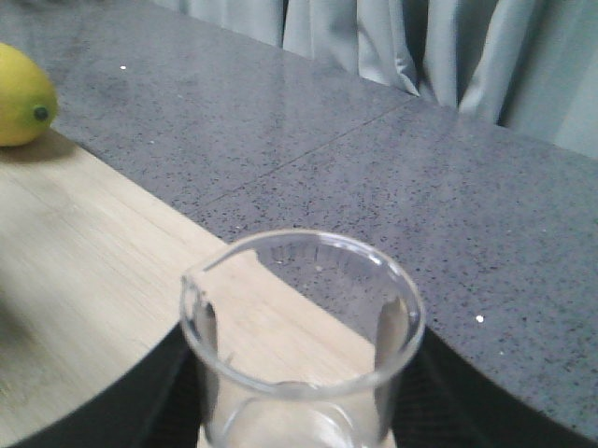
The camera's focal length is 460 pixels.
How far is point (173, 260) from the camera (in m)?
0.23
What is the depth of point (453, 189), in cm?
34.9
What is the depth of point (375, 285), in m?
0.11
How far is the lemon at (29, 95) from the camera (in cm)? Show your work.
True size ≈ 5.2 cm
Endpoints: (29, 57), (29, 142)
Size in the image = 142 - 57 = 85 px
Distance = focal length · true size / size in the image = 460 · 5.2 / 85 = 28.1 cm
